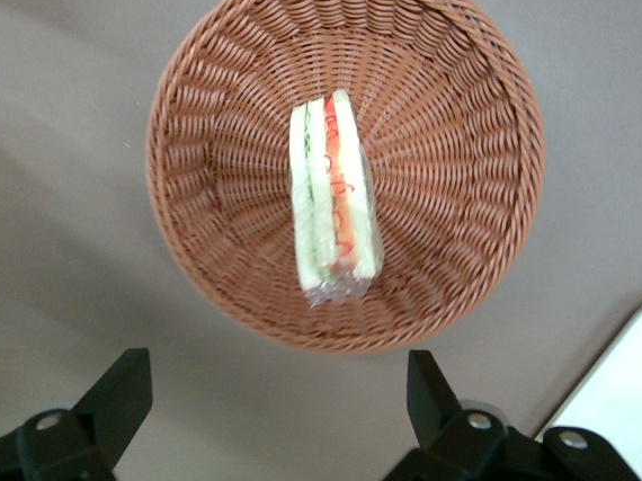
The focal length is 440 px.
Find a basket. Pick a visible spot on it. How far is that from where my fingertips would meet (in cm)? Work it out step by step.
Where the fingertips would meet: pixel (282, 356), depth ≈ 16.3 cm
Basket: pixel (425, 166), depth ≈ 35.0 cm
Ahead = object depth - fingertip depth = 35.0 - 16.3 = 18.7 cm
Right of the fingertips ≈ 10.0 cm
Down from the fingertips ≈ -9.3 cm
Straight-line distance = √(ahead² + right² + down²) = √(18.7² + 10.0² + (-9.3)²) = 23.2 cm
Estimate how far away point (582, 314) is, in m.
0.39
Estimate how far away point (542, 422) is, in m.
0.42
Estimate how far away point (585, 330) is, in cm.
38.9
